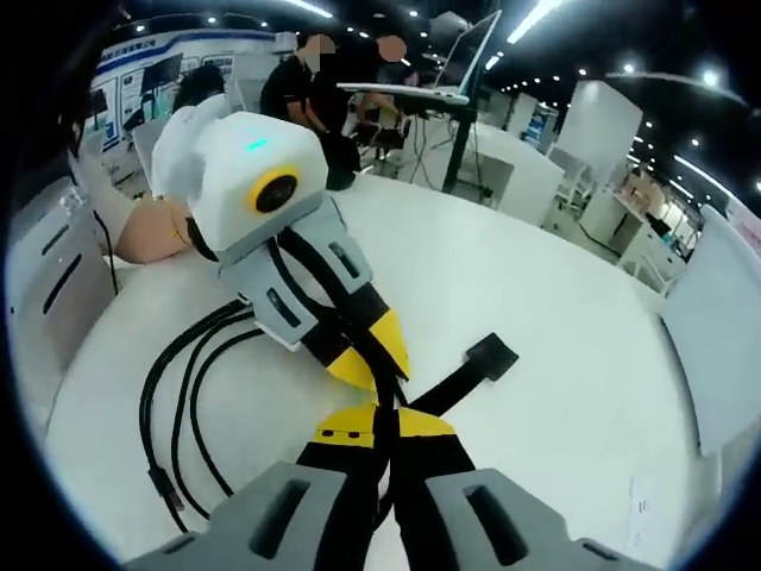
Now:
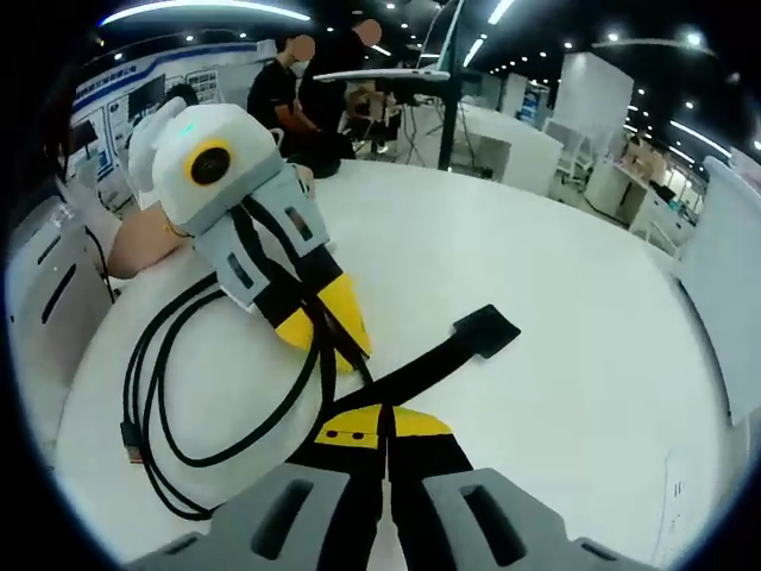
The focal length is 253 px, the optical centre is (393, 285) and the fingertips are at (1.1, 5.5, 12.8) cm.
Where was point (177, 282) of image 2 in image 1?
[185, 289]
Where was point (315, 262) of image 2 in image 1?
[363, 299]
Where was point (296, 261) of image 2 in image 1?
[344, 297]
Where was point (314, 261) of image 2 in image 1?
[362, 298]
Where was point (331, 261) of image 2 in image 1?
[378, 298]
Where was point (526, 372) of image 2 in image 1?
[523, 395]
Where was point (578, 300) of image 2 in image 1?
[569, 334]
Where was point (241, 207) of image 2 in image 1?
[275, 239]
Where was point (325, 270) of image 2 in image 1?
[373, 307]
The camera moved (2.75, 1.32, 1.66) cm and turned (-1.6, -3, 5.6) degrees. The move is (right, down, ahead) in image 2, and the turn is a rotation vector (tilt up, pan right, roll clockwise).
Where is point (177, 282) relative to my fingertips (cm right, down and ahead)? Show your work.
Same point in image 1: (185, 289)
Lens distortion: too large to triangulate
Estimated depth ≈ 18.4 cm
Right of the camera ≈ -21.7 cm
Down from the camera ≈ -0.3 cm
From the fingertips = (right, down, depth) − fingertips = (-21.7, -0.3, 18.4) − (1.1, 5.5, 12.8) = (-22.8, -5.8, 5.6) cm
Would closing now pinch that exact spot? no
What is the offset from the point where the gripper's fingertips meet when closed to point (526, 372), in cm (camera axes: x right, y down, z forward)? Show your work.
Same point in image 1: (523, 395)
Lens distortion: too large to triangulate
Estimated depth ≈ 14.7 cm
Right of the camera ≈ 9.0 cm
Down from the camera ≈ 5.9 cm
From the fingertips = (right, down, depth) − fingertips = (9.0, 5.9, 14.7) − (1.1, 5.5, 12.8) = (7.9, 0.4, 1.9) cm
Would closing now pinch that exact spot? no
